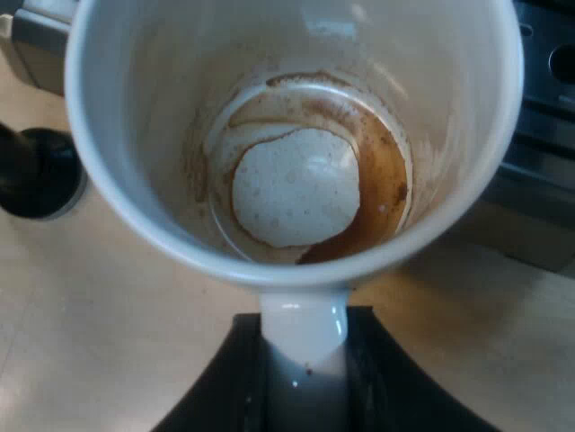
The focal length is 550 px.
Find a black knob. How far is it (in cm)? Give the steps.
Position in the image: (42, 175)
Opposite edges: (43, 129), (43, 218)
Size in the image = 218 − 129 = 89 px
Actual size ≈ 5.1 cm
Distance = focal length × actual size ÷ size in the image = 550 × 5.1 ÷ 89 = 31.5 cm
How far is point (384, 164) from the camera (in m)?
0.158
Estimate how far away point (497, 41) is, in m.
0.105
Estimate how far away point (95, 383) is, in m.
0.278
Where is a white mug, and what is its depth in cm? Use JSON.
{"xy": [156, 69], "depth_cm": 12.9}
